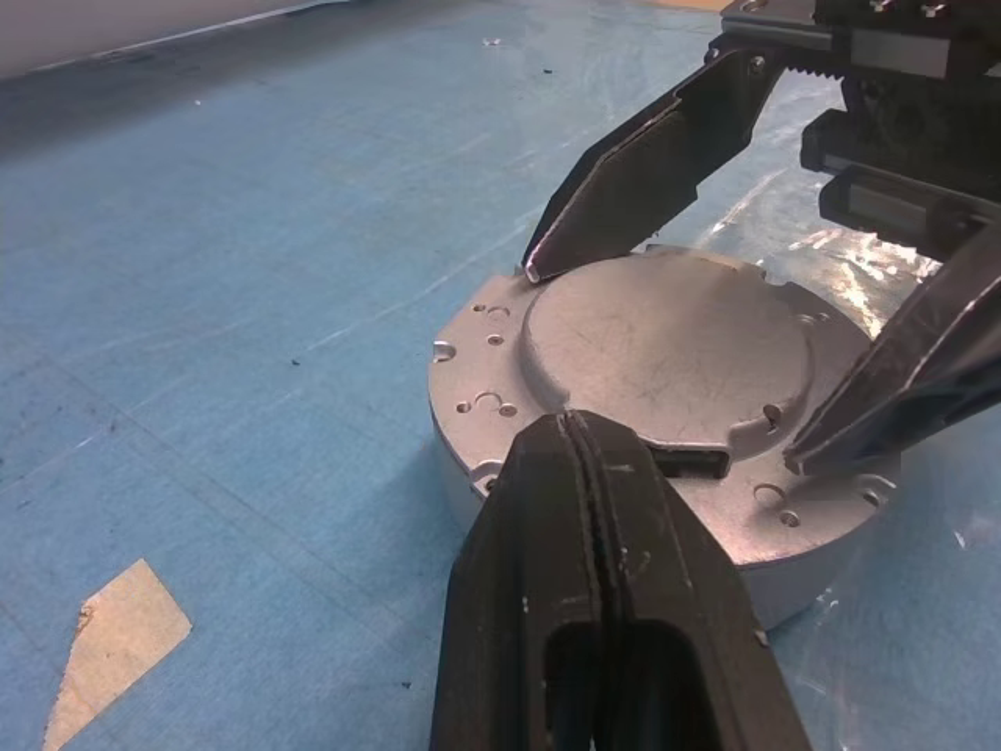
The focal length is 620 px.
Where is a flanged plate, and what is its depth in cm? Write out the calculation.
Pixel: (673, 343)
Edge pixels: (437, 339), (892, 489)
Size in the image = sqrt((892 - 437)**2 + (489 - 339)**2) = 479 px
True size ~ 8.8 cm
Distance from the camera = focal length * true size / size in the image = 620 * 8.8 / 479 = 11.4 cm
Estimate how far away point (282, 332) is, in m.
0.194
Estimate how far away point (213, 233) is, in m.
0.241
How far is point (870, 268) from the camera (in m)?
0.217
